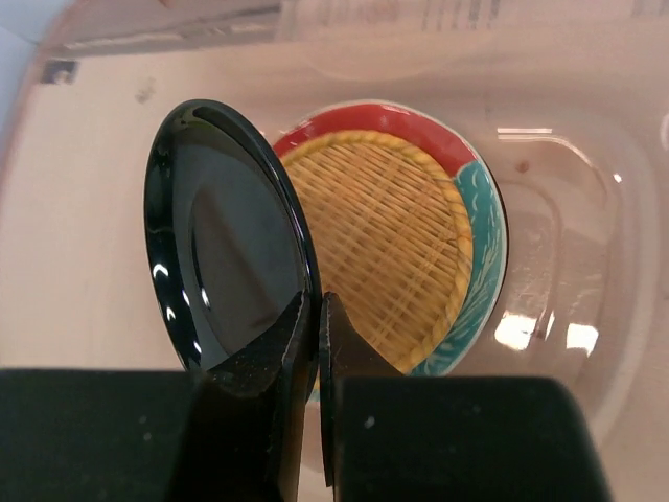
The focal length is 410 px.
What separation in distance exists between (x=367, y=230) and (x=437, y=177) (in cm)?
5.5

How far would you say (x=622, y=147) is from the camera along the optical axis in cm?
25.3

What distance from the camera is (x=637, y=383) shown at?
23.1 centimetres

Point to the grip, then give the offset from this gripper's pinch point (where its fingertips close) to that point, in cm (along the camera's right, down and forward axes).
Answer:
[277, 361], offset (-0.5, 0.5, -6.6)

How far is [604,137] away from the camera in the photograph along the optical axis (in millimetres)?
258

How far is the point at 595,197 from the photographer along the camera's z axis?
255 millimetres

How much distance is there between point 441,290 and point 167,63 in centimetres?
41.0

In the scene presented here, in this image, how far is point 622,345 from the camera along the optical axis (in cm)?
23.7

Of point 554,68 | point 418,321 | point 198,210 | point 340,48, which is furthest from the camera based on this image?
point 340,48

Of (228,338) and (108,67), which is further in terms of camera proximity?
(108,67)

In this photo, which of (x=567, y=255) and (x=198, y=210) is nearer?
(x=198, y=210)

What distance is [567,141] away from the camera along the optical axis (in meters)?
0.267

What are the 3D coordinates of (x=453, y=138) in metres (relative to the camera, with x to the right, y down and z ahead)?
(0.076, -0.076, 0.262)

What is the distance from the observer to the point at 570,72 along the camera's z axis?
27.4cm

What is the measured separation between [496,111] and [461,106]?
0.084 feet

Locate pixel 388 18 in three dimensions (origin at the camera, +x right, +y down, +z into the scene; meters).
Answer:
(0.045, -0.202, 0.344)

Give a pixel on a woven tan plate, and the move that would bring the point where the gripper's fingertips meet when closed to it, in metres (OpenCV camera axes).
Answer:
[387,235], offset (0.040, -0.030, 0.112)

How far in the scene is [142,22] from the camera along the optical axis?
1.596 feet

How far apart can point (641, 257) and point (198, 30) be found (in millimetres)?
464
